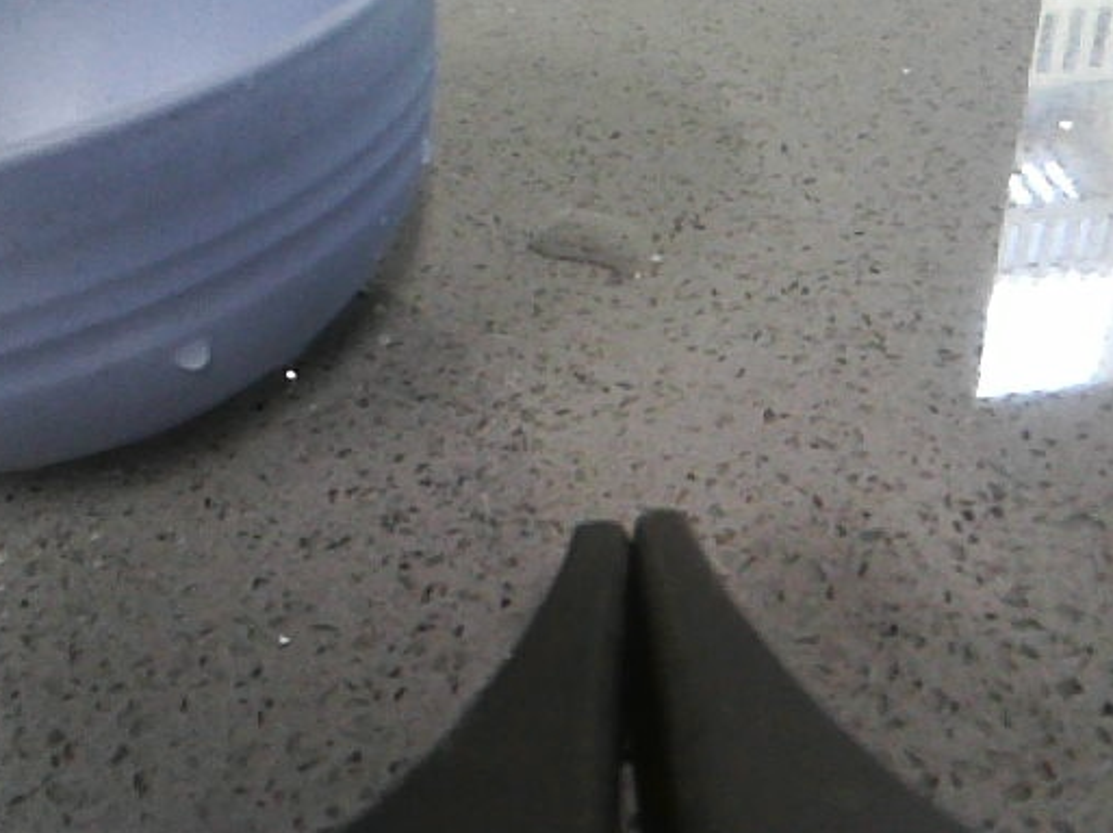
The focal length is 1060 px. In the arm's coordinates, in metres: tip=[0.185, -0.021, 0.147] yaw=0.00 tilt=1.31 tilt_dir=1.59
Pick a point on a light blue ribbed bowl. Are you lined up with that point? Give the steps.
Light blue ribbed bowl: at (142, 135)
Spot straight below the gripper: (668, 755)
Error right in the image ~ -0.053 m
Error up in the image ~ 0.038 m
Image right, in the arm's axes = (cos(yaw), sin(yaw)) = (cos(0.00), sin(0.00)) = (1.000, 0.000)
Image up, in the arm's axes = (-sin(yaw), cos(yaw)) = (0.000, 1.000)
Move = error right * image right + error up * image up = -0.053 * (1.000, 0.000) + 0.038 * (0.000, 1.000) = (-0.053, 0.038) m
Target = tip + move = (0.185, -0.021) + (-0.053, 0.038) = (0.132, 0.017) m
Length of the move = sqrt((-0.053)**2 + 0.038**2) = 0.065 m
Lined up (within 0.02 m)? 0.065 >= 0.02, so no
